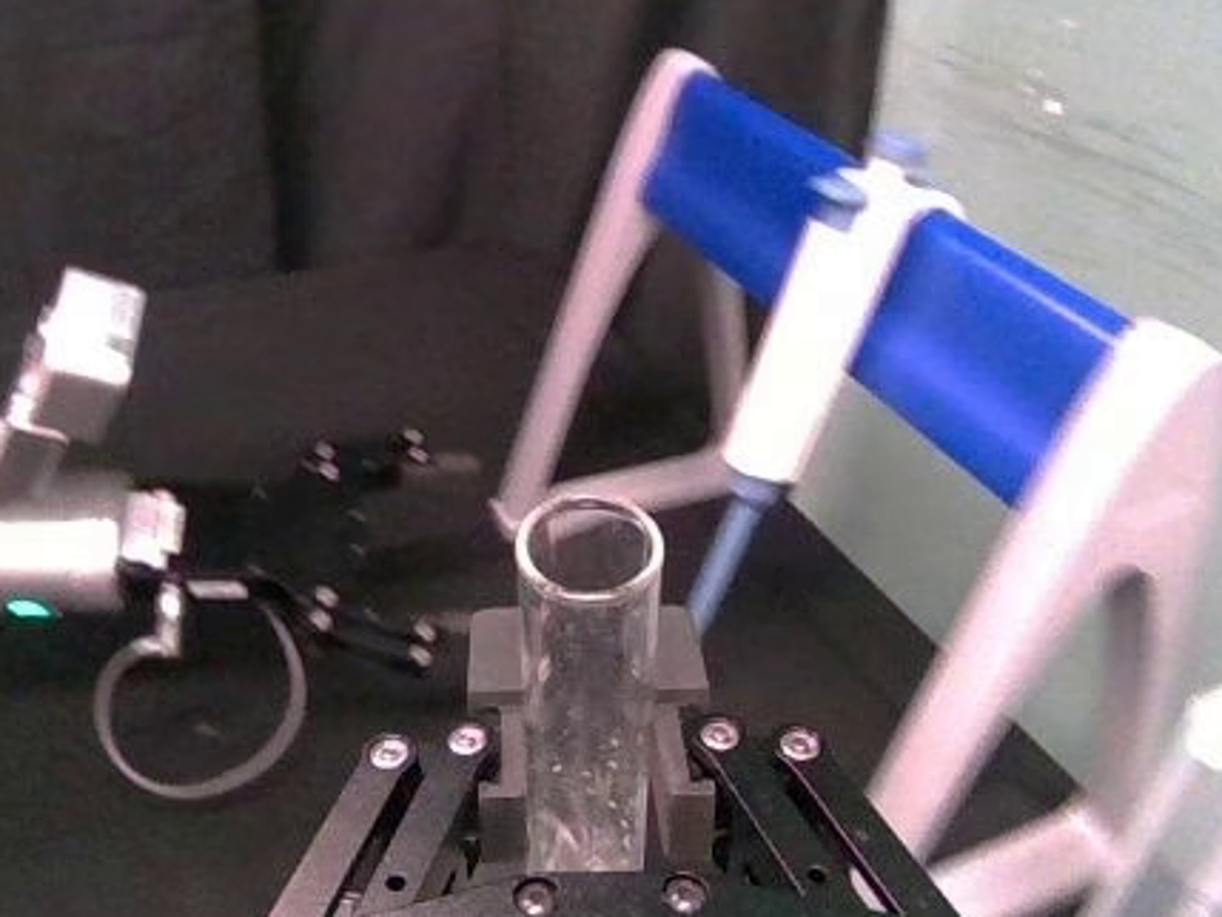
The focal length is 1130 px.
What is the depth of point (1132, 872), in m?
0.342
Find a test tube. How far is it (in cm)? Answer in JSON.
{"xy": [591, 551], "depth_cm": 14.3}
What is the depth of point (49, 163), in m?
0.775
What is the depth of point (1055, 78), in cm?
77.4
